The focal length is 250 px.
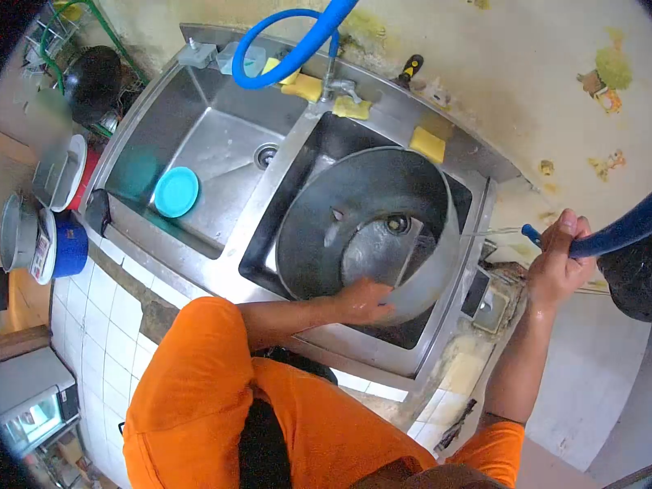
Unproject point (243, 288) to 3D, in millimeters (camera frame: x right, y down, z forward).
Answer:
(-193, 102, 558)

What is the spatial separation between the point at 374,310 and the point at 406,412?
156.1 centimetres

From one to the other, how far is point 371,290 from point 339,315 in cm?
7.0

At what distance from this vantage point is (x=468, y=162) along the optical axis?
25.26 inches

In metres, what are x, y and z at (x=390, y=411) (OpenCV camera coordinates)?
(0.426, 1.166, 1.416)

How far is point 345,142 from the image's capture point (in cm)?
86.0

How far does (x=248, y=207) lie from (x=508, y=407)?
658 mm

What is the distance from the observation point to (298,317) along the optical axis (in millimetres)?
387

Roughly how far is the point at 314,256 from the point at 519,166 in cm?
70.2

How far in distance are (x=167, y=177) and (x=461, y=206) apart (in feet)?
3.495

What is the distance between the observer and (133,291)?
4.264ft

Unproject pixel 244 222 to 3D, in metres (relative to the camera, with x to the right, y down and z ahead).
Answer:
(-0.196, -0.052, 0.580)

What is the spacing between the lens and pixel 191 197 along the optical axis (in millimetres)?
836

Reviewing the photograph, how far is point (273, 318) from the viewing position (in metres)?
0.370

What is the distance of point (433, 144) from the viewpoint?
63.1 centimetres

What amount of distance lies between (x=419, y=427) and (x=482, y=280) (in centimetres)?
123.1

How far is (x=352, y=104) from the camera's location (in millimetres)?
616

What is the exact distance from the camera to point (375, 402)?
1421 mm
